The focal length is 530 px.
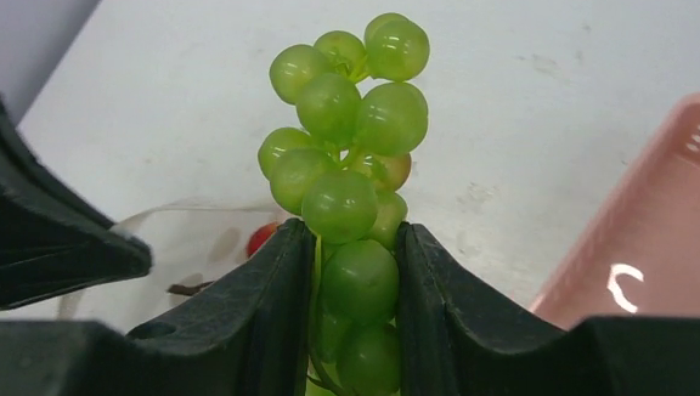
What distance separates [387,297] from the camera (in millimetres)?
125

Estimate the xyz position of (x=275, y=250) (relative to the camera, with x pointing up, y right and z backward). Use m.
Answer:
(-0.011, -0.016, -0.115)

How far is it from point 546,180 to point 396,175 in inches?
14.01

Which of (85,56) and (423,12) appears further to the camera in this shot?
(85,56)

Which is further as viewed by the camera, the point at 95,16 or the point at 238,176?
the point at 95,16

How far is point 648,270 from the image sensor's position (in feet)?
1.360

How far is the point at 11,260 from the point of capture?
0.858ft

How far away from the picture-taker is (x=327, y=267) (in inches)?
5.03

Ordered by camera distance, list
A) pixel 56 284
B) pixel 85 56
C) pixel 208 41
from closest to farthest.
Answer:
1. pixel 56 284
2. pixel 208 41
3. pixel 85 56

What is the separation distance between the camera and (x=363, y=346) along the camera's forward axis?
0.407 ft

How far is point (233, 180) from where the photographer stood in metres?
0.565

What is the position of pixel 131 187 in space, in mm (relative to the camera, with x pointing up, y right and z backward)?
(12, -247, -605)

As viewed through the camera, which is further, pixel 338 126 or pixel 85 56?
pixel 85 56

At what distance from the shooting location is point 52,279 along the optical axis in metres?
0.276

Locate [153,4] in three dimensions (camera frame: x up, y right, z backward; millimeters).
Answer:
(256, -259, -685)

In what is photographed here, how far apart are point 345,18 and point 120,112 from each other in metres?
0.298

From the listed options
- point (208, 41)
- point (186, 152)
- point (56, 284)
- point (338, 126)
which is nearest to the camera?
point (338, 126)

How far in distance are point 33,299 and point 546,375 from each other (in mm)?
298

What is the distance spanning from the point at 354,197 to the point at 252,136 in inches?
18.27

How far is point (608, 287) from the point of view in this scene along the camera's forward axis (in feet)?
1.380

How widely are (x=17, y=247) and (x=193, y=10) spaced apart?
0.480m

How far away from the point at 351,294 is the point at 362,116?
4.5 cm

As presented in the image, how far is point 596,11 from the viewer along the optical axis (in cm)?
49.1
